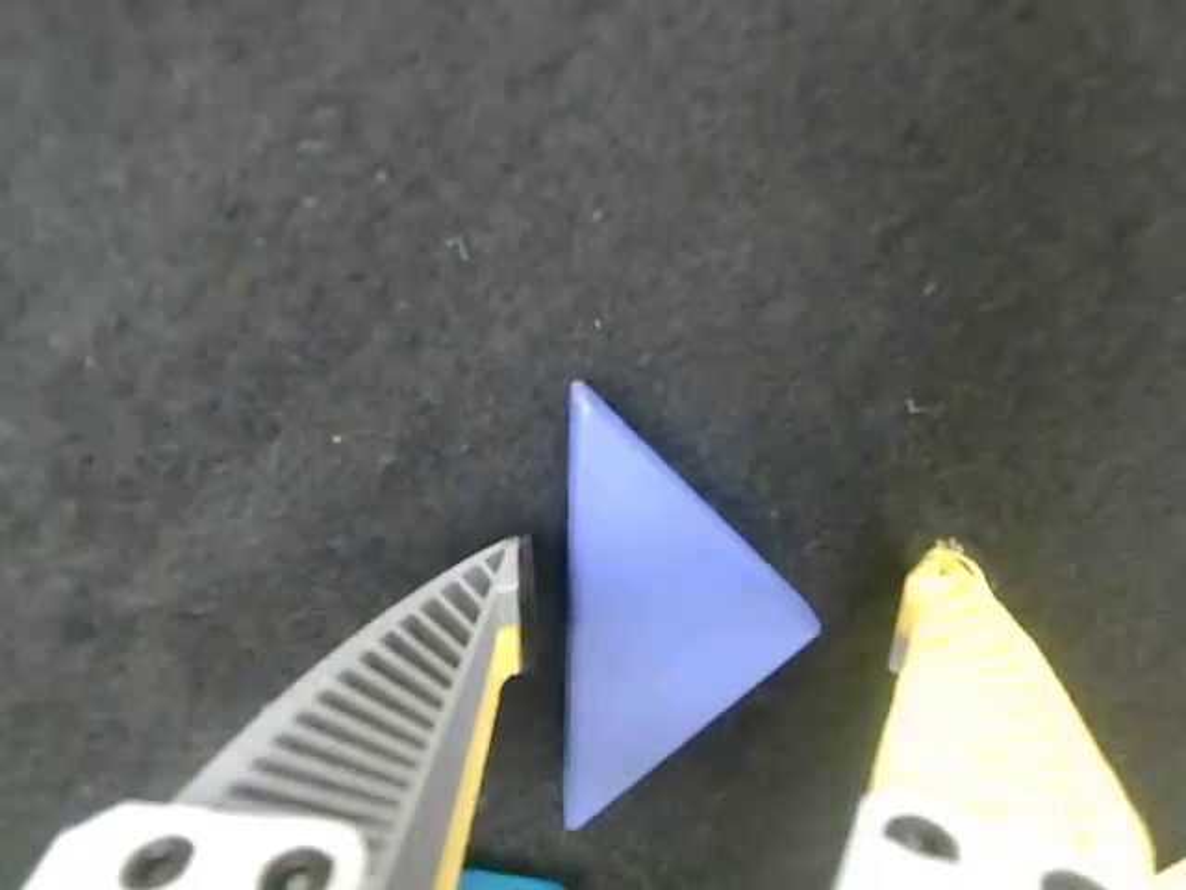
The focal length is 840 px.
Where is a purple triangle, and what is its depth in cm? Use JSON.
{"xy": [651, 620], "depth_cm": 11.5}
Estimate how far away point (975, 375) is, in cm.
11.8
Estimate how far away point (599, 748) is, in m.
0.12
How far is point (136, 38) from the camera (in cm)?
9.3
